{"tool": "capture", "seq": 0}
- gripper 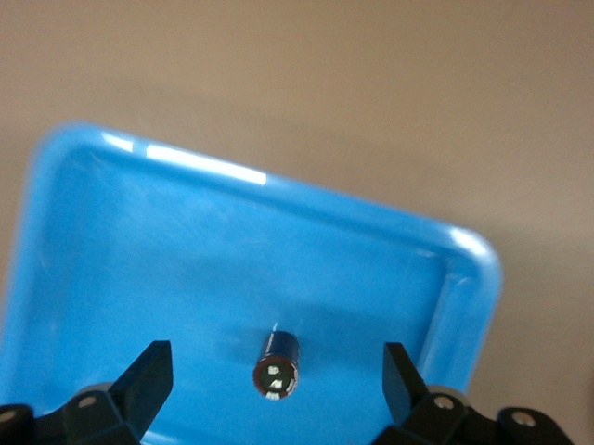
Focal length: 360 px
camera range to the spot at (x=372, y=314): 270 mm
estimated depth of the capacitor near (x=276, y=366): 230 mm
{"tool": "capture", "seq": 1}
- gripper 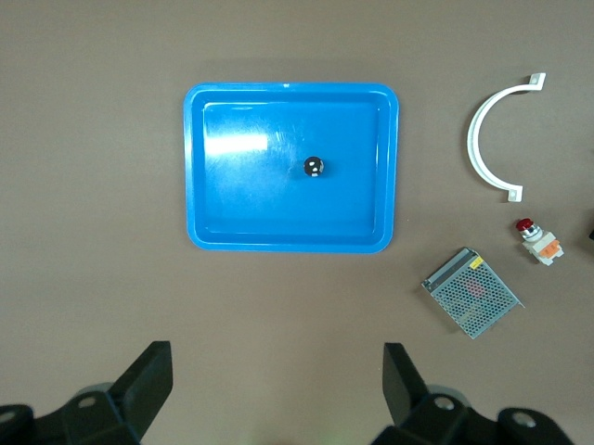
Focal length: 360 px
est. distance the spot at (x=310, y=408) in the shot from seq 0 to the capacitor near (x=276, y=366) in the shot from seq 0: 76 mm
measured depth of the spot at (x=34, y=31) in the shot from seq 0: 263 mm
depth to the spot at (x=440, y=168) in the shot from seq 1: 588 mm
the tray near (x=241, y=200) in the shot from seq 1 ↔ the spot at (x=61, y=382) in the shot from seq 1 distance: 492 mm
